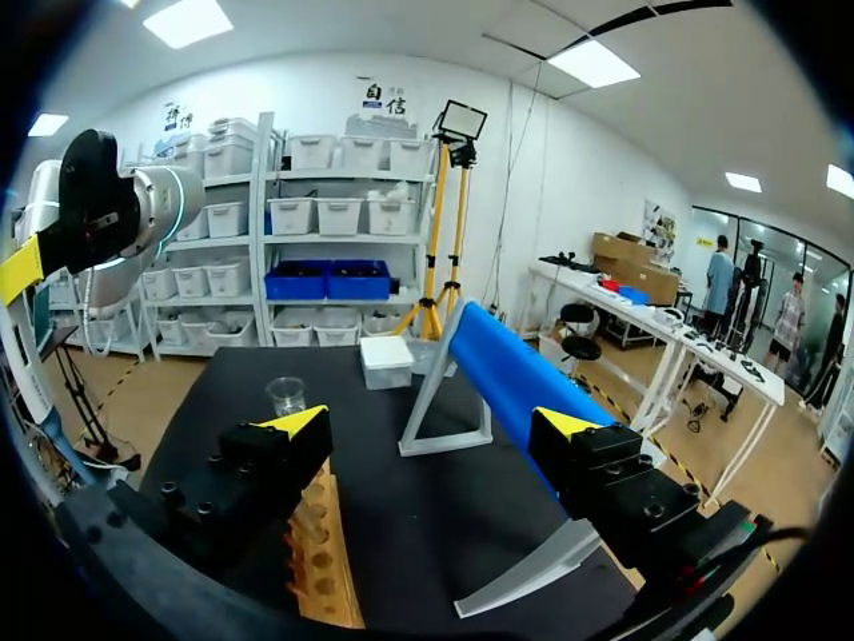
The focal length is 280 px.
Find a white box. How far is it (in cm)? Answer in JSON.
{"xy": [387, 357], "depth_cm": 59.7}
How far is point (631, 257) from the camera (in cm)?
272.1
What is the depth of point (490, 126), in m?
2.150
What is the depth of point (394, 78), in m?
1.772
